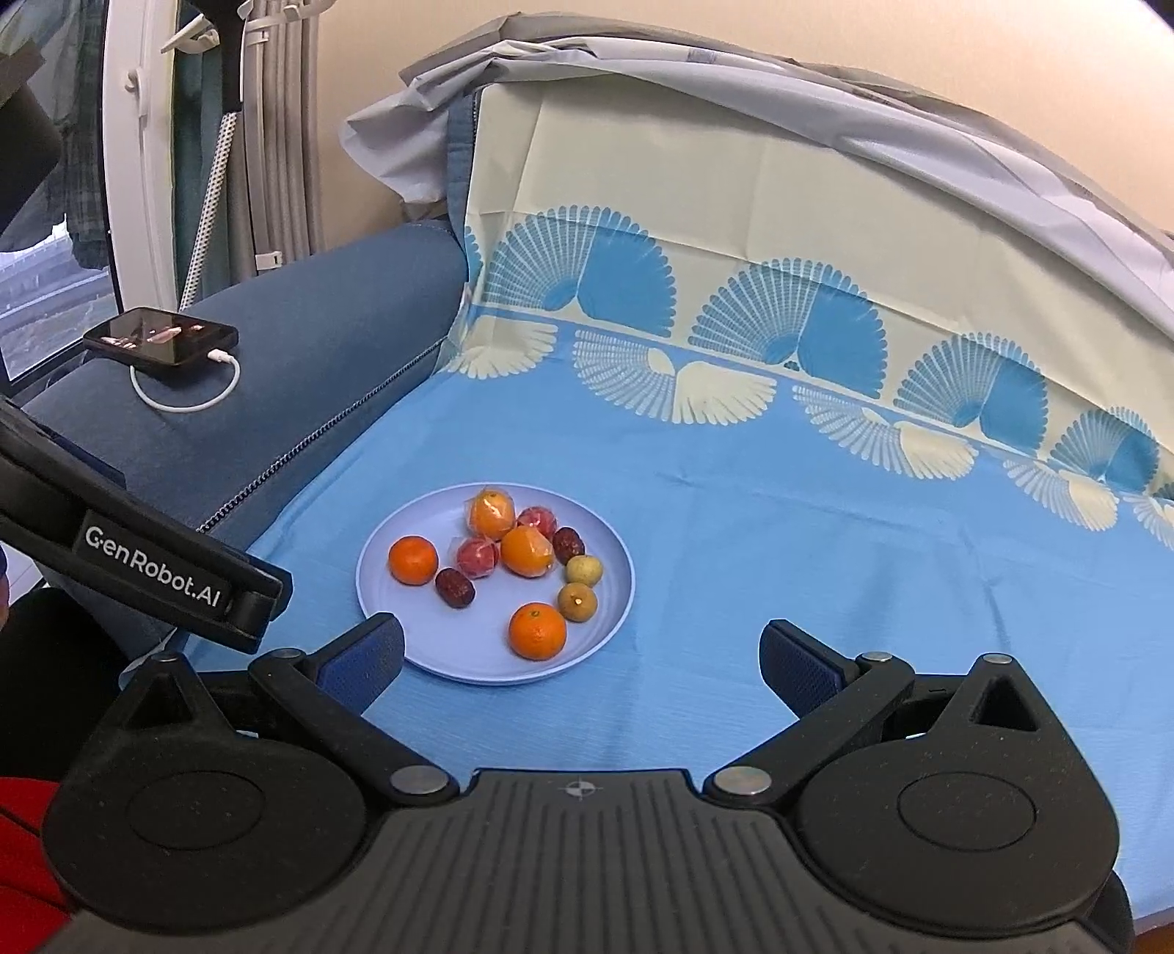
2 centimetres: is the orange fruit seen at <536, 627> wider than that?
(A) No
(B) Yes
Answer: (B)
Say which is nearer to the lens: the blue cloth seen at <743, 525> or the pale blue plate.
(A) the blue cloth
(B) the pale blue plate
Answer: (B)
